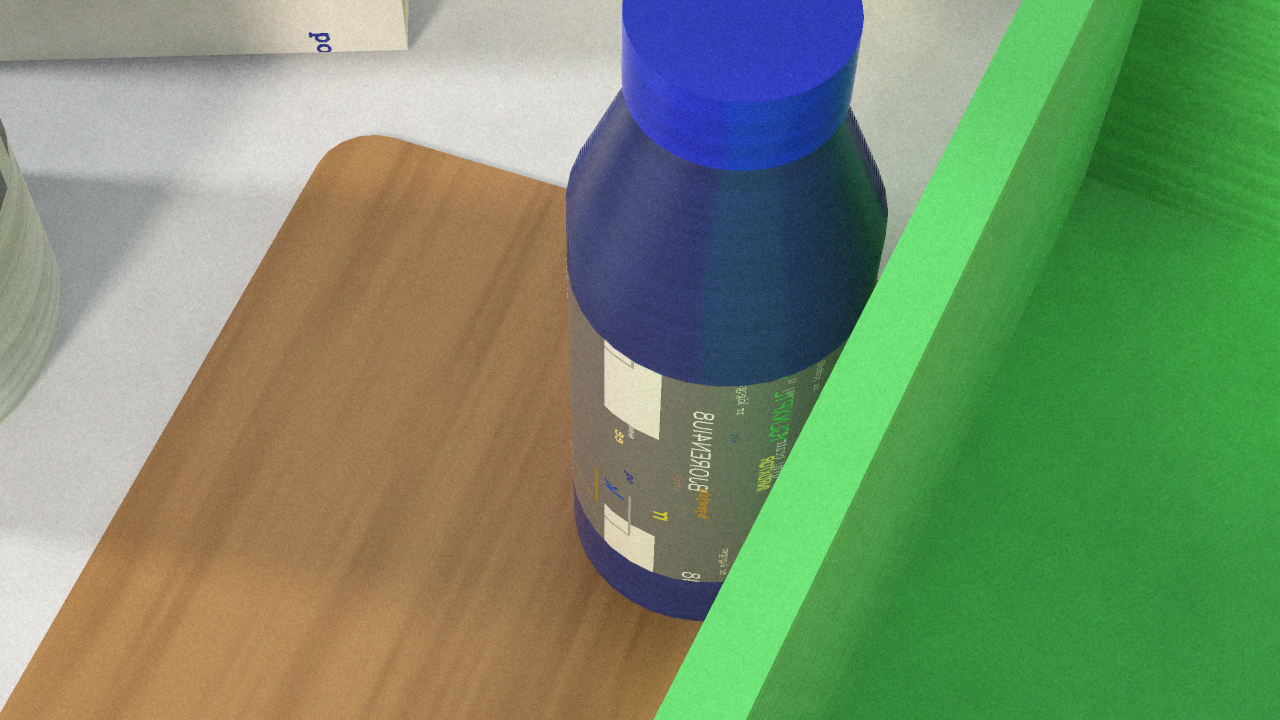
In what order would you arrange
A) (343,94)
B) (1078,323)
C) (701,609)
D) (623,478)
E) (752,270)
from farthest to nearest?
(343,94) > (1078,323) > (701,609) > (623,478) > (752,270)

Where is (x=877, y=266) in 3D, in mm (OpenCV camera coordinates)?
(33, -13, 272)

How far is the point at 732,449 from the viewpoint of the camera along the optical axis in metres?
0.285

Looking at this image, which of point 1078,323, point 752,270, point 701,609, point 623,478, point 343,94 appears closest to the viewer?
point 752,270

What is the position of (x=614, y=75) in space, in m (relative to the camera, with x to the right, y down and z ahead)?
(-0.005, -0.059, 0.403)

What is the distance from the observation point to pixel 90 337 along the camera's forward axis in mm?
366

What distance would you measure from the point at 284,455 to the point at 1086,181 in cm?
16.5

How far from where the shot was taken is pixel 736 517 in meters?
0.303

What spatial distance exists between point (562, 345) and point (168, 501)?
3.04 inches

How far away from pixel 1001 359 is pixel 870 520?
0.129 meters

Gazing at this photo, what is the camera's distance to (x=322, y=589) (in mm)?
336

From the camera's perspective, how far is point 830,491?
211 mm

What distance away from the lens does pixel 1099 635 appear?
331 millimetres

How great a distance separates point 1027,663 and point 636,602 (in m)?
0.067

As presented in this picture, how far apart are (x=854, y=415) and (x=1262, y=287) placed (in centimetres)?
18.3

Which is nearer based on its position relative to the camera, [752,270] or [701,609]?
[752,270]

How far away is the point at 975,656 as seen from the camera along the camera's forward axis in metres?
0.328

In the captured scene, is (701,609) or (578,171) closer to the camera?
(578,171)

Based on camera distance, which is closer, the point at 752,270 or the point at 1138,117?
the point at 752,270

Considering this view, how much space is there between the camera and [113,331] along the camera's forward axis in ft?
1.202

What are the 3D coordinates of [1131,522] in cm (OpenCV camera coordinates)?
(8.7, 2.9, 34.3)

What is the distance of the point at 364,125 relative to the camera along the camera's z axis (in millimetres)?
395

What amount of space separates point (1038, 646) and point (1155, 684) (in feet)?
0.066
